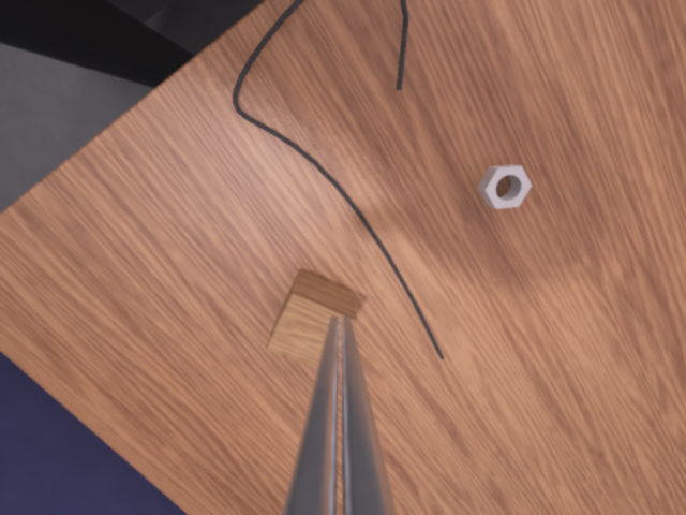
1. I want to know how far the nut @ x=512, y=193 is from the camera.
28.1 cm
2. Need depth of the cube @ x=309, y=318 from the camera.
26.3 cm
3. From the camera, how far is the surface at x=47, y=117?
81.7 cm
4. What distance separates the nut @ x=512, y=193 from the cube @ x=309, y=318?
19.5 cm
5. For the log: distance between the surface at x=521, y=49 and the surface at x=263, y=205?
23.3 cm
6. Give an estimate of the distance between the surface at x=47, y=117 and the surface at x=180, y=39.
37.9 cm
